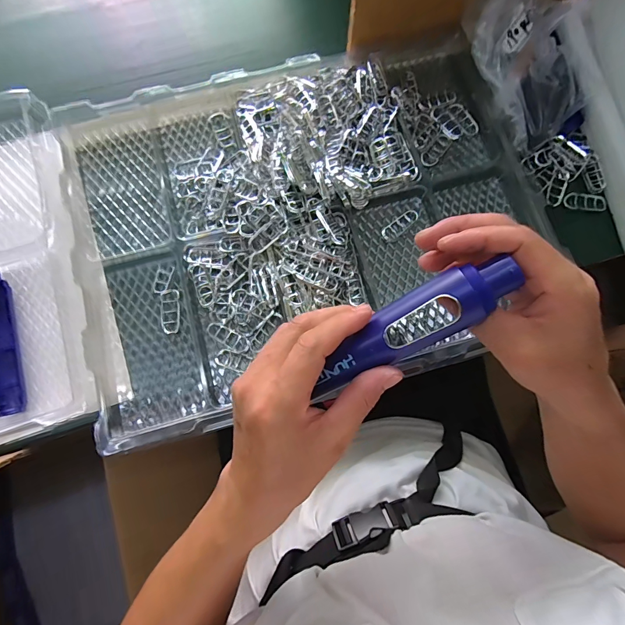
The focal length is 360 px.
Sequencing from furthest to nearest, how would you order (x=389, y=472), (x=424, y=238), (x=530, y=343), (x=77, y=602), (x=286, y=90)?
(x=77, y=602), (x=286, y=90), (x=389, y=472), (x=424, y=238), (x=530, y=343)

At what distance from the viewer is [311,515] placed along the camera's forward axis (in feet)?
1.204

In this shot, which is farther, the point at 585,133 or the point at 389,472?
the point at 585,133

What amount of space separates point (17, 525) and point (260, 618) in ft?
2.224

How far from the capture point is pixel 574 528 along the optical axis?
37.8cm

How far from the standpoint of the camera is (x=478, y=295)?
0.706ft

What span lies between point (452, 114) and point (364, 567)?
0.536 meters

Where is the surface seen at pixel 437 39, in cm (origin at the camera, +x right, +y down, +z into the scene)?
(17.5, -38.2, 50.8)

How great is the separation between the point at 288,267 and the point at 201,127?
0.801 ft

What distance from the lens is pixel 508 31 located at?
0.467 m

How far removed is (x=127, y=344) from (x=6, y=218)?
22.7 cm

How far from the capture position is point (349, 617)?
0.883ft

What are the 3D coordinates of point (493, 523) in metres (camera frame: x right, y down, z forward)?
(0.159, 0.185, 0.315)

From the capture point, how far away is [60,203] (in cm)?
43.7

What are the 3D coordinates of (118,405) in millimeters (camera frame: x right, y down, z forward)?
(-211, 101, 397)

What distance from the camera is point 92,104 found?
1.524ft

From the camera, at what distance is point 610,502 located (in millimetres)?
320

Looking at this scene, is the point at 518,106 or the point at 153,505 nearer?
the point at 518,106

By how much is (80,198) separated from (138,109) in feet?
0.475

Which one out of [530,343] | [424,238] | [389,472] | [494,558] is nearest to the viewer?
[530,343]

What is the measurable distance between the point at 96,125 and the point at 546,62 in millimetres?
599

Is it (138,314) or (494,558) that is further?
(138,314)

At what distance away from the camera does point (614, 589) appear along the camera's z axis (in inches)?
9.05
